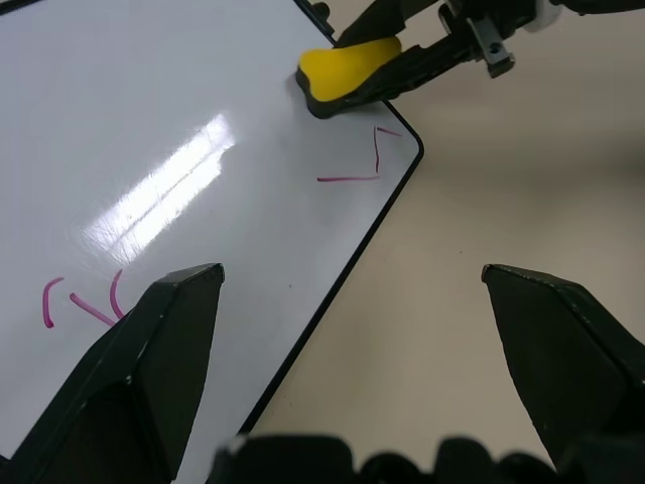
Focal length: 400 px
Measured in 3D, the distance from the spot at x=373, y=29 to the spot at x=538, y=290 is 0.199 meters.
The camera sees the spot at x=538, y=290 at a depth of 0.080 meters.
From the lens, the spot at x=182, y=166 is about 0.186 meters away.
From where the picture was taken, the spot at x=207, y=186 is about 0.190 meters away.
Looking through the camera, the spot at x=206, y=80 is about 0.208 meters away.
